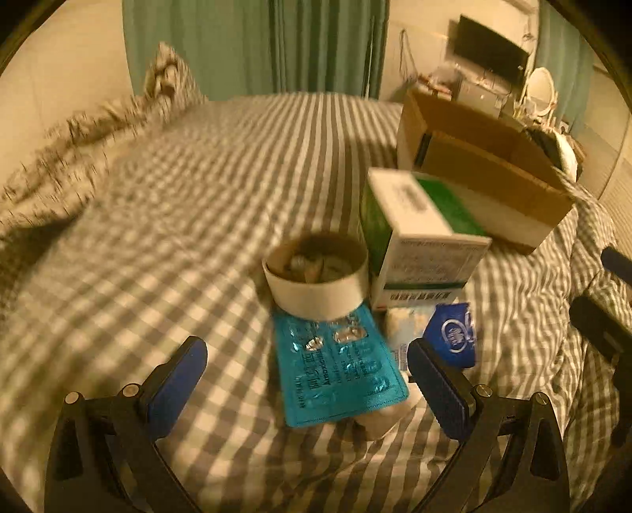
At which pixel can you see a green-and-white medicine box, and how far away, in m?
(423, 233), 0.134 m

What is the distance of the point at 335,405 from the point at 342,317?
0.063 m

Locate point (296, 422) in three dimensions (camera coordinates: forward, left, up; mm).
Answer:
(118, 6, -86)

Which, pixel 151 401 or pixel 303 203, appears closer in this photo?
pixel 151 401

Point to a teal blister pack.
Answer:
(340, 371)

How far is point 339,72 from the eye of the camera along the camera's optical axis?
152.2 cm

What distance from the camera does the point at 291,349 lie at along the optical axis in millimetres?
154

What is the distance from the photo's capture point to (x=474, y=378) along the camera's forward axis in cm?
14.7

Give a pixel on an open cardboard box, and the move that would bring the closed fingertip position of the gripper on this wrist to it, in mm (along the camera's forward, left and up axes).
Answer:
[486, 178], offset (42, -170, 123)

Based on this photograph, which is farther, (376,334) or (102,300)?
(376,334)

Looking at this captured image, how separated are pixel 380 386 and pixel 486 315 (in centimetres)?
13.5

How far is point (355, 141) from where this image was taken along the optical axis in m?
0.342

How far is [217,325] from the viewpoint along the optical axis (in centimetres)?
14.0

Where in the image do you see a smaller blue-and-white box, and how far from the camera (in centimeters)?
(452, 339), 15.3 centimeters

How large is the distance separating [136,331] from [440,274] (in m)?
0.196

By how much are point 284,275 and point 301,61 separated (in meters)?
2.180

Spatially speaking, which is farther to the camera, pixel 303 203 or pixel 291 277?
pixel 303 203

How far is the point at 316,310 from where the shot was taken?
0.165 metres

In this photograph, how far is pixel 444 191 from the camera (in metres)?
0.173

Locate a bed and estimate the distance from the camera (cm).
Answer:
(205, 190), 25.8 cm

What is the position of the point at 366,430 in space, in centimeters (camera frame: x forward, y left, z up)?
(12.9, -3.8, -10.3)

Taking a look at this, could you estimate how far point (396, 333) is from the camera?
0.539 feet
